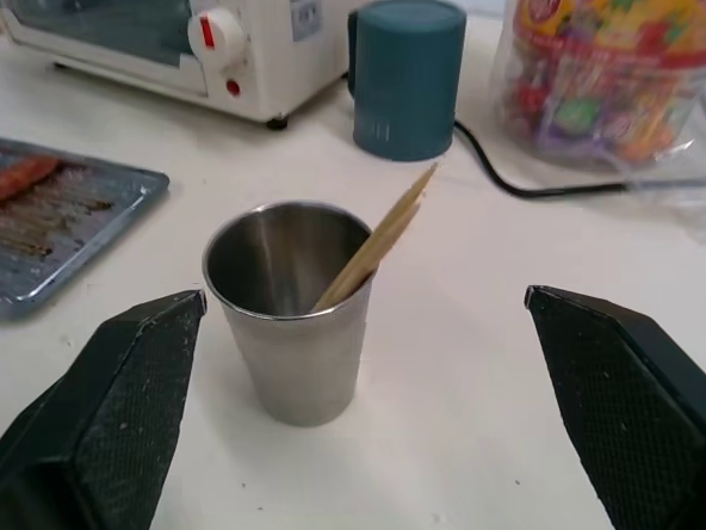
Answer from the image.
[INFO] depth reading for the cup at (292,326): 16.2 centimeters
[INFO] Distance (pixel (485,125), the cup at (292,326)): 33.8 centimeters
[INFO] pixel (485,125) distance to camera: 43.0 centimeters
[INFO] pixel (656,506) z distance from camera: 6.4 centimeters
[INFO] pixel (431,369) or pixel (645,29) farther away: pixel (645,29)
